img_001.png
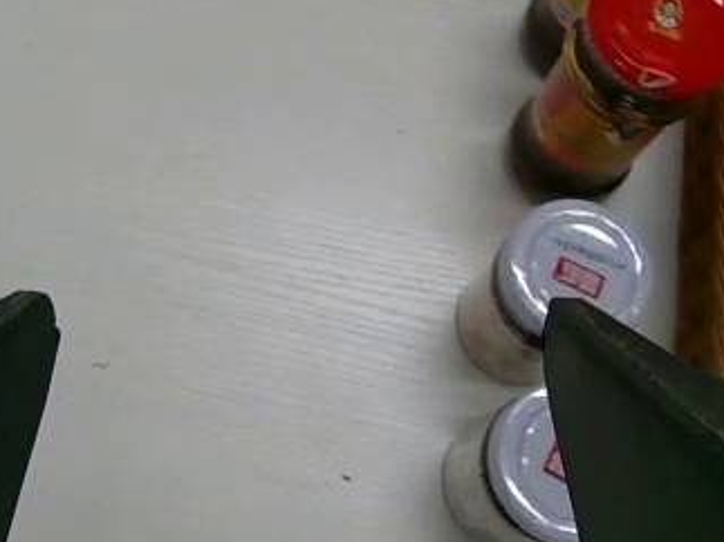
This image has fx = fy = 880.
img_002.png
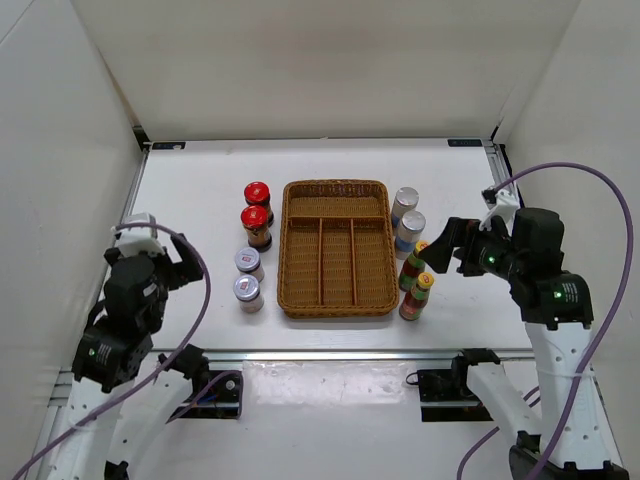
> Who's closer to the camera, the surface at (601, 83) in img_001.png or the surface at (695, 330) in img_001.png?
surface at (601, 83) in img_001.png
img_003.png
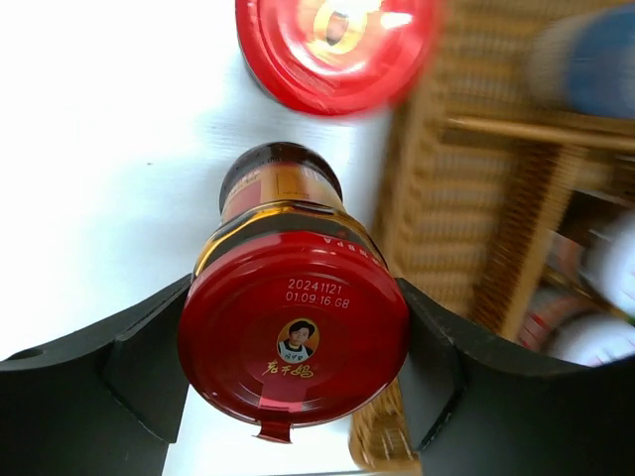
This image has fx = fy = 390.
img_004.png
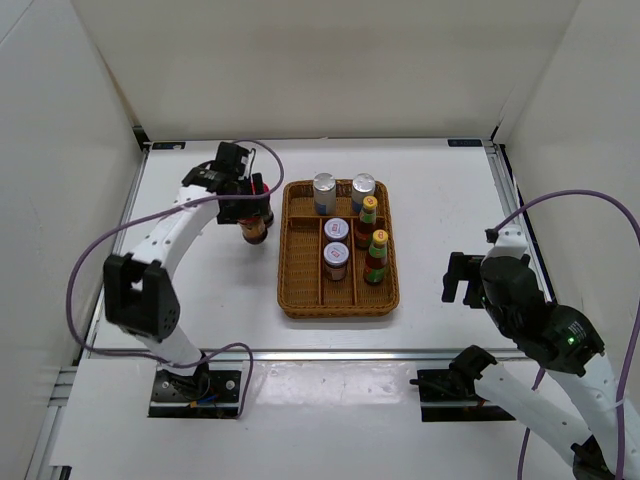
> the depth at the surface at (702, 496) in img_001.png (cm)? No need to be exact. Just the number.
9
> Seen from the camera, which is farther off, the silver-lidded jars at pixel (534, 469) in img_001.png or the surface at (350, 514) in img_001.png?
surface at (350, 514) in img_001.png
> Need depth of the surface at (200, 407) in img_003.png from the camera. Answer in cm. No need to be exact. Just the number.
9
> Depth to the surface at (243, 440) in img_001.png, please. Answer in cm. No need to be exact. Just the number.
42
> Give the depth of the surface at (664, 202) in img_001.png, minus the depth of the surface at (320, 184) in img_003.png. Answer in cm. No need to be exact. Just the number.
32
